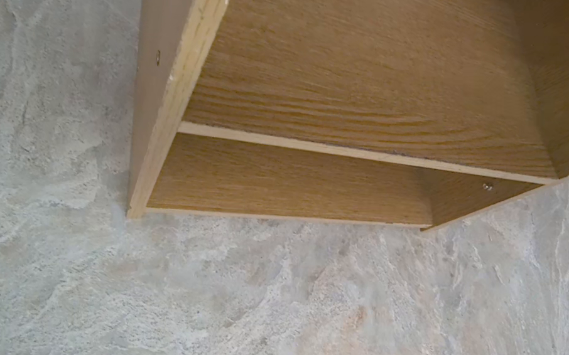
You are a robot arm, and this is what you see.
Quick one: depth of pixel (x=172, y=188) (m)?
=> 0.350
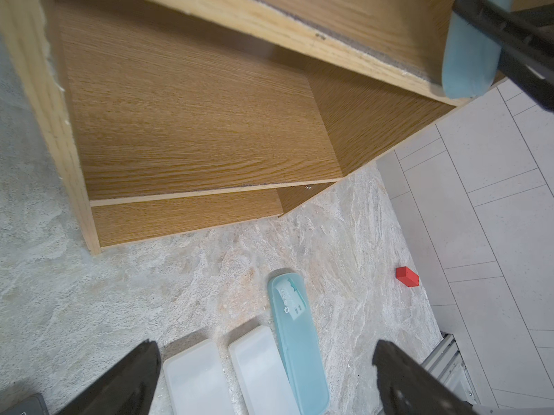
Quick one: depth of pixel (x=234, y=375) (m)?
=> 0.330
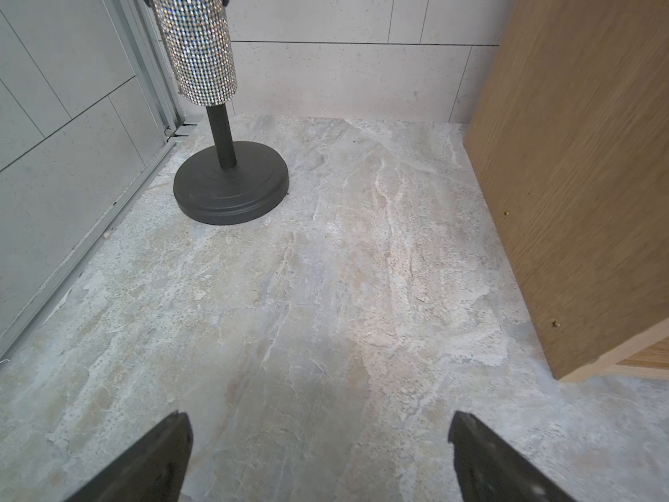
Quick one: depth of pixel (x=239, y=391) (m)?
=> 0.158
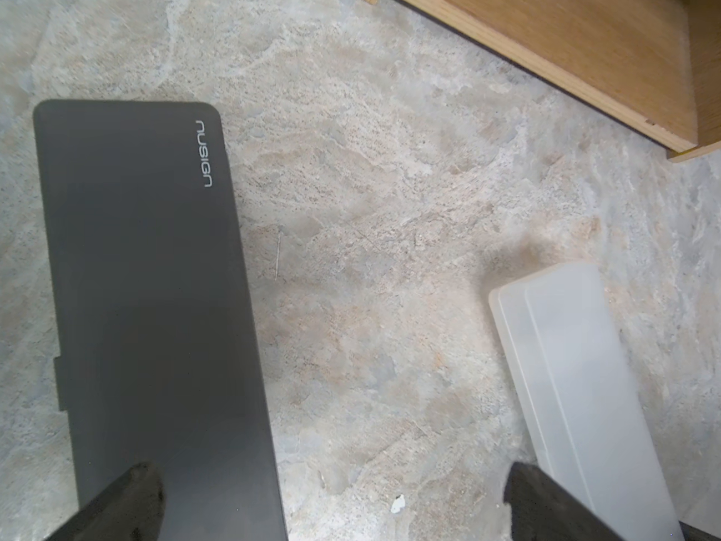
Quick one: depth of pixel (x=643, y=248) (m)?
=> 0.310
